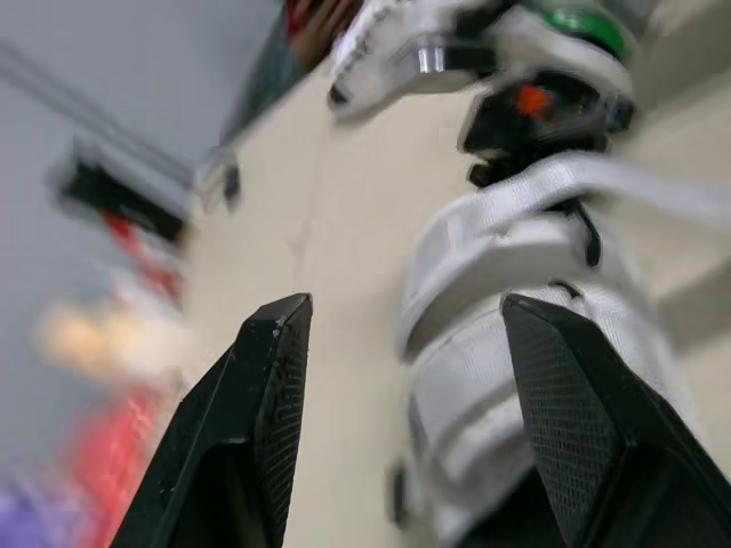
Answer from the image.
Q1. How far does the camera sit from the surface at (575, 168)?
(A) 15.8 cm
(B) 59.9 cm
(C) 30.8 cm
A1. A

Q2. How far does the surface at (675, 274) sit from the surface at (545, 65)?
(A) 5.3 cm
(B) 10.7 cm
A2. B

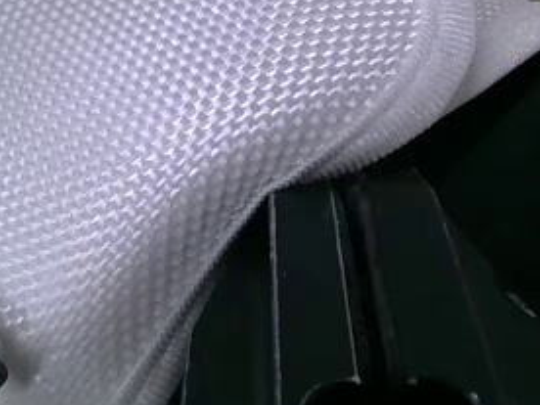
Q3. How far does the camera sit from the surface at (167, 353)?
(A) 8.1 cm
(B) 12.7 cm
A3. A

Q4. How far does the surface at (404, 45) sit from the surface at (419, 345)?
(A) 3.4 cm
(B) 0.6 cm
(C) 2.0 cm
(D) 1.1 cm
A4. A

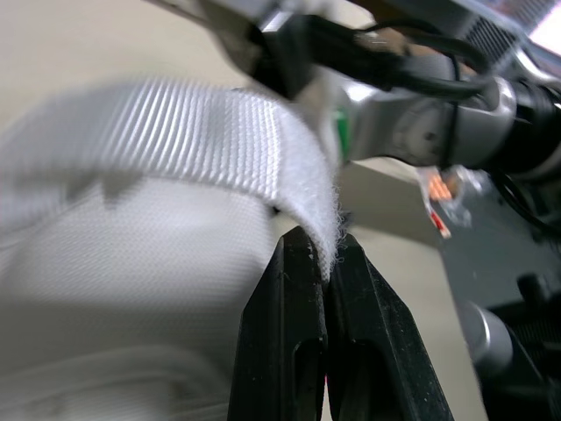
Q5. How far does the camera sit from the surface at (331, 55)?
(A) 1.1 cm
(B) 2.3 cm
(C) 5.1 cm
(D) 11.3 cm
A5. D

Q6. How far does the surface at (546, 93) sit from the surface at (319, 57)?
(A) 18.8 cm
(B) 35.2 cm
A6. A

